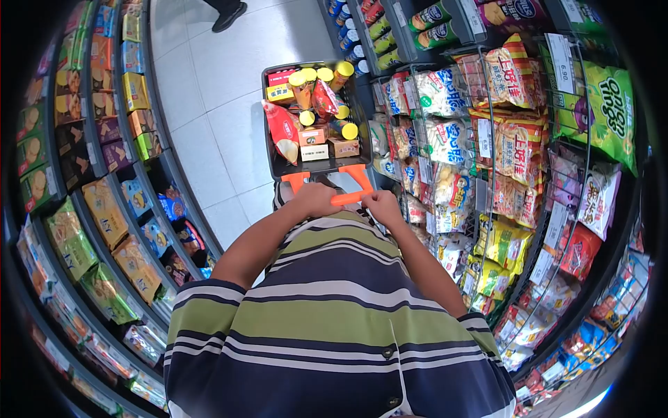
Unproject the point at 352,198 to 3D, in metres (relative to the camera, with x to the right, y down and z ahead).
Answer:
(0.054, -0.034, 0.587)

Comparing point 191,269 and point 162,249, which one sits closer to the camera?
point 162,249

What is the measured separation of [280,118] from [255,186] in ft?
2.494

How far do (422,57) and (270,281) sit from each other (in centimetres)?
78.4

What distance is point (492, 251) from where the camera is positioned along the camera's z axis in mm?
572

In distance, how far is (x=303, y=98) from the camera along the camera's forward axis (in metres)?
0.810

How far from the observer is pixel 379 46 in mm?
726

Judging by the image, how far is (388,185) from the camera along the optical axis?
1419 mm

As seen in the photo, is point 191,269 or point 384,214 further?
point 191,269

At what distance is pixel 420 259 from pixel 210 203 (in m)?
1.397

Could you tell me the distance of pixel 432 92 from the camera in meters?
0.570

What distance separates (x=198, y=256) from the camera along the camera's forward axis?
1294mm

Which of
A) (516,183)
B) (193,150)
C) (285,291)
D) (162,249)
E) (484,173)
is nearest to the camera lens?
(285,291)

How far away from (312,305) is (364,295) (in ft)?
0.229

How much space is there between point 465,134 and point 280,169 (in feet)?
2.270

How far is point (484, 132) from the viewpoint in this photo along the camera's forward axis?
1.326 feet

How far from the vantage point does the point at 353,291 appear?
26.8cm

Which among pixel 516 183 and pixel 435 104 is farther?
pixel 435 104

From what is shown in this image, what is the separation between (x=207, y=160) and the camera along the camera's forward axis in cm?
122.6

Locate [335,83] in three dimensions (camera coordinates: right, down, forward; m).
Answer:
(0.009, -0.551, 0.814)

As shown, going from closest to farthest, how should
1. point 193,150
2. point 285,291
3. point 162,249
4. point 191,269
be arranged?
point 285,291 < point 162,249 < point 191,269 < point 193,150

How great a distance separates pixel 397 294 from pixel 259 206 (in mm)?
1346

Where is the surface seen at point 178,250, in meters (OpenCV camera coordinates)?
(-0.903, 0.233, 0.993)
